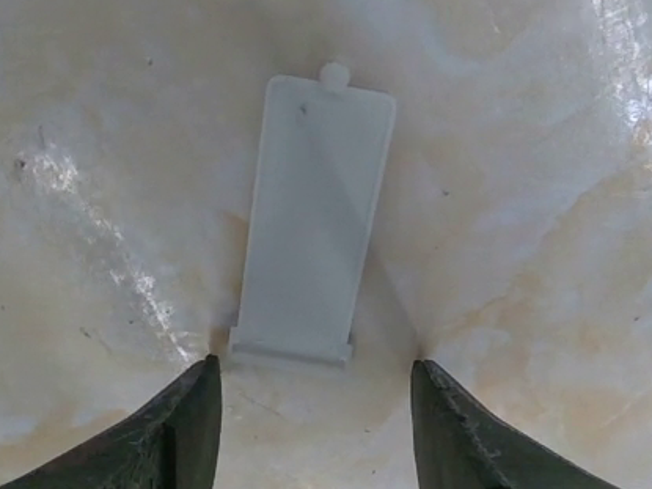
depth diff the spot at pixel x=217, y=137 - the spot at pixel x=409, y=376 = -22 mm
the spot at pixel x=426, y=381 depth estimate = 126 mm
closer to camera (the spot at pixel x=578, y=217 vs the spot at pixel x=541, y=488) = the spot at pixel x=541, y=488
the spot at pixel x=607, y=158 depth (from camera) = 128 mm
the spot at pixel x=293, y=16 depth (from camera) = 120 mm
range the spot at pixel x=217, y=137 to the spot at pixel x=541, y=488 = 84 mm
